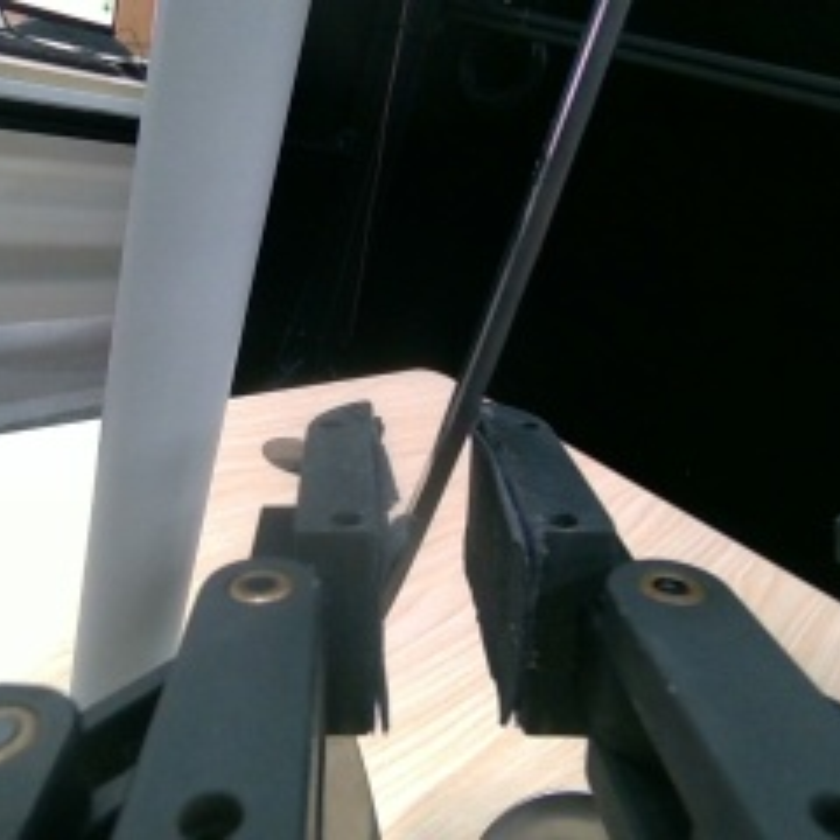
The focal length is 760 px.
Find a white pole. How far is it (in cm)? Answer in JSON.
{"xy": [222, 61], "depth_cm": 9.3}
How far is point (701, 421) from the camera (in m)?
1.189
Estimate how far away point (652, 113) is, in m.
1.171
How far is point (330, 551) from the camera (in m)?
0.078
